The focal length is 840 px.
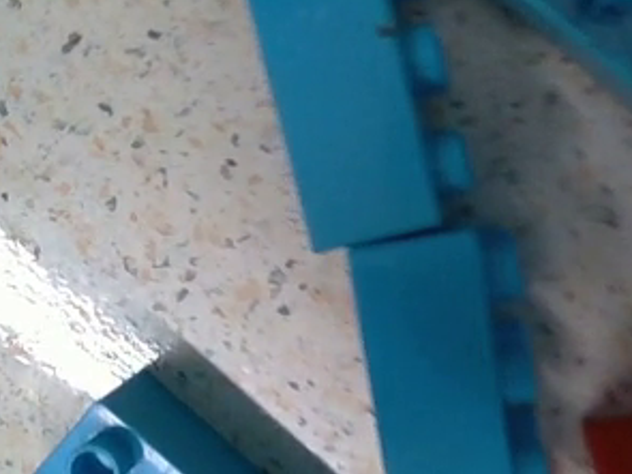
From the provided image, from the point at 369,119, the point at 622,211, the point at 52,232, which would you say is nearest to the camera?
the point at 369,119

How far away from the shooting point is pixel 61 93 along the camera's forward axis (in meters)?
0.16

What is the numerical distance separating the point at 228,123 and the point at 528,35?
55 millimetres

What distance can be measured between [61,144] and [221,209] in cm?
3.1

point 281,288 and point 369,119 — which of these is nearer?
point 369,119

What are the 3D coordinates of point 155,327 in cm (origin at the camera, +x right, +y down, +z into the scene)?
(-2.9, 1.7, 16.2)

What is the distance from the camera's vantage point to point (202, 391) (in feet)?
0.53

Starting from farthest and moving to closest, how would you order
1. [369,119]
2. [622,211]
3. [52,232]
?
1. [52,232]
2. [622,211]
3. [369,119]

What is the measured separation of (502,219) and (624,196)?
22 mm

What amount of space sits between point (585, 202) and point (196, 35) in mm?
75

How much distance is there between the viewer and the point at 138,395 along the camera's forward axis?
15.5 centimetres

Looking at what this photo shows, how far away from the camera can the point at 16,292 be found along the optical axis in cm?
16.6

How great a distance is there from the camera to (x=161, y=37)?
0.15 metres

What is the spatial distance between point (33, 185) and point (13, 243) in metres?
0.01

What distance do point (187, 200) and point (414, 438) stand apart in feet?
0.21

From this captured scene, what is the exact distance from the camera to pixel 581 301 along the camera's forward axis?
0.15m

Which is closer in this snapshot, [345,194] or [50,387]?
[345,194]

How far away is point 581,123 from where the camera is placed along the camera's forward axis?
142mm

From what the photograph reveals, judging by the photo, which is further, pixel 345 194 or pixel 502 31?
pixel 502 31

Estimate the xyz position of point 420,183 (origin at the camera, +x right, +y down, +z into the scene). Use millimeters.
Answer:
(15, -7, 118)

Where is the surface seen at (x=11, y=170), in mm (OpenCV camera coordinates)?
(-55, -12, 163)

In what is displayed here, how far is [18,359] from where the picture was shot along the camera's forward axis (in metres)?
0.17

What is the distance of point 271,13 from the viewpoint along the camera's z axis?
4.70 inches
